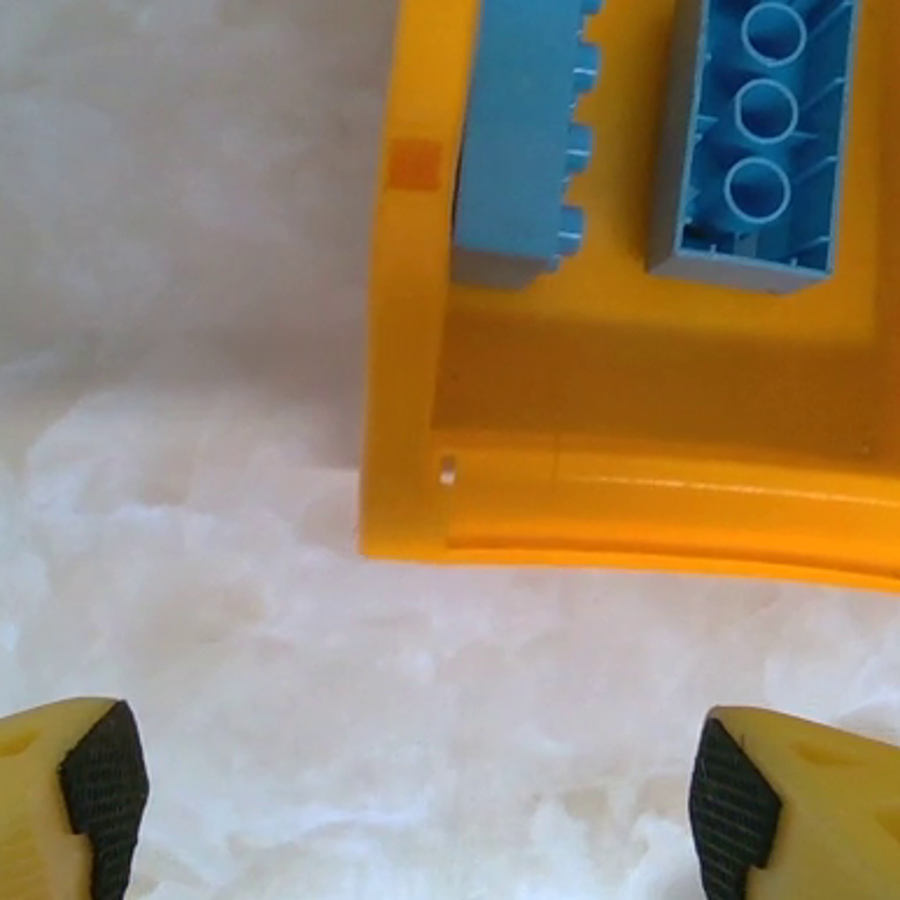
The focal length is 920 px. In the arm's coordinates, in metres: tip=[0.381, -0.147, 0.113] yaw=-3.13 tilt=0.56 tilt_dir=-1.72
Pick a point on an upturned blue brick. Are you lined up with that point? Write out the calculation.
Upturned blue brick: at (756, 115)
Spot straight below the gripper: (366, 622)
Gap right in the picture ~ 0.076 m
Gap up in the picture ~ 0.103 m
Picture right, in the arm's axes = (cos(yaw), sin(yaw)) = (cos(-3.13), sin(-3.13)) = (-1.000, -0.012)
Picture up, in the arm's axes = (-sin(yaw), cos(yaw)) = (0.012, -1.000)
Move = gap right * picture right + gap up * picture up = 0.076 * (-1.000, -0.012) + 0.103 * (0.012, -1.000) = (-0.075, -0.104) m
Goal = tip + move = (0.381, -0.147) + (-0.075, -0.104) = (0.306, -0.251) m
Distance to move = sqrt((-0.075)**2 + (-0.104)**2) = 0.128 m
Lined up (within 0.02 m)? 0.128 >= 0.02, so no
